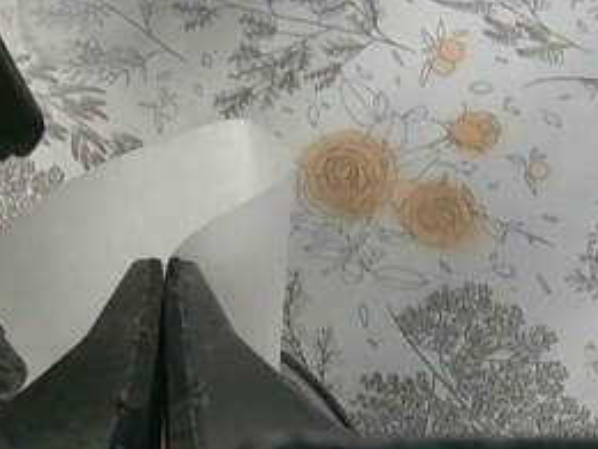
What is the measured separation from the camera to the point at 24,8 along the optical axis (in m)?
0.427

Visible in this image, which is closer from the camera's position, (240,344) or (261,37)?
(240,344)

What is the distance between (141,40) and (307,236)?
0.124m

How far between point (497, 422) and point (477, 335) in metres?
0.033

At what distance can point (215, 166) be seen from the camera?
0.175m

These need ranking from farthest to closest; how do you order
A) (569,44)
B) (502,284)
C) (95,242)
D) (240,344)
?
(569,44)
(502,284)
(95,242)
(240,344)

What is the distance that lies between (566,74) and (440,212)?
0.262ft

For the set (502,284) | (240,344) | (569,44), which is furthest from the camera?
(569,44)

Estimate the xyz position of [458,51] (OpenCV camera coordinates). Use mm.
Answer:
(68, -75, 398)

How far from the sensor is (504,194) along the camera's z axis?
37.7 centimetres

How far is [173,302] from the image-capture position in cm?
12.2

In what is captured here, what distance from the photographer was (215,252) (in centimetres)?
15.8

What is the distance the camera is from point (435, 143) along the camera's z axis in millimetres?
387

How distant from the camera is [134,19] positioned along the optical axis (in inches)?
16.49

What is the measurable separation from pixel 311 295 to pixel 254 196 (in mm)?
206

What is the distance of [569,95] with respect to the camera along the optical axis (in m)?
0.387

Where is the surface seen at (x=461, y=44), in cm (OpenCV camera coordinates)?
(6.9, -7.8, 39.8)

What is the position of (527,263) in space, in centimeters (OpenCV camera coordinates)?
(8.8, 1.5, 36.8)

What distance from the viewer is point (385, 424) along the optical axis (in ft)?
1.165

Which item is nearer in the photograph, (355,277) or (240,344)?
(240,344)

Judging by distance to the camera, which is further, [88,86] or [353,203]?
[88,86]

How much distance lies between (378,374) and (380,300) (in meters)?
0.029
